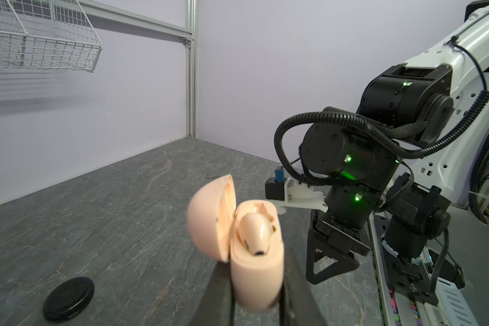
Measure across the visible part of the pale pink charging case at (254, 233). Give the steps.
Actual span ≈ 2.7 cm
Opposite edges: (218, 260), (277, 217)
Span in pixels = √((277 − 218)² + (260 − 217)²) = 73 px
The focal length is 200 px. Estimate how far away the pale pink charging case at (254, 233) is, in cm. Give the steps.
Depth = focal length × actual span ÷ span in pixels = 200 × 2.7 ÷ 73 = 7.4 cm
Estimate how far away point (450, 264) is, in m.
0.392
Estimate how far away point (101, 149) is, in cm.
58.7
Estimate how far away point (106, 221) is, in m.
0.393
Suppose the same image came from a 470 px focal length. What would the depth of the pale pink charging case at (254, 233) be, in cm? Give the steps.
Depth = focal length × actual span ÷ span in pixels = 470 × 2.7 ÷ 73 = 17.4 cm
